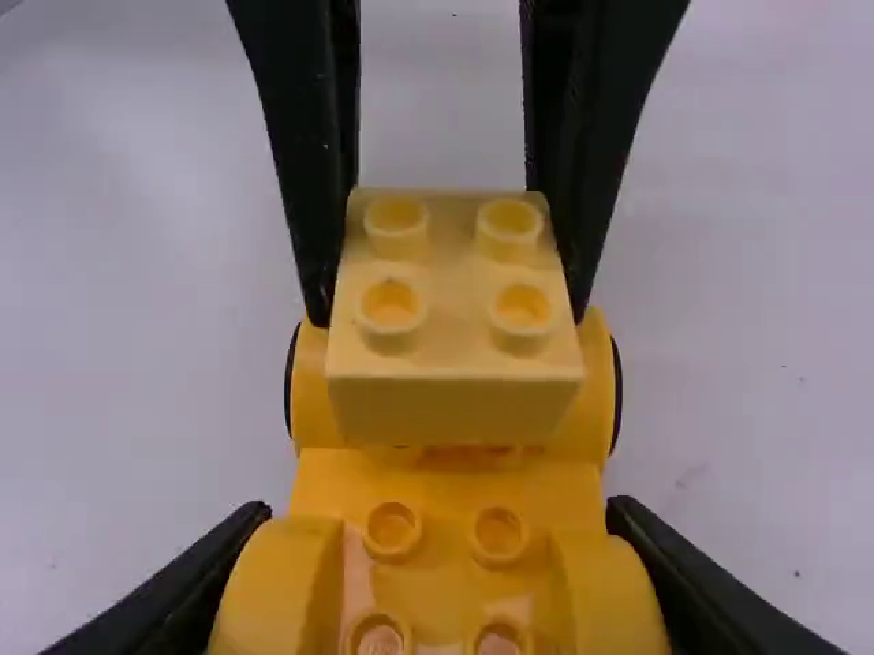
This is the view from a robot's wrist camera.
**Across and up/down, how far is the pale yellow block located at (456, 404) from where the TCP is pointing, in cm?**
0.2 cm to the right, then 3.4 cm up

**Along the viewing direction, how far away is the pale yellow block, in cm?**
7.0 cm

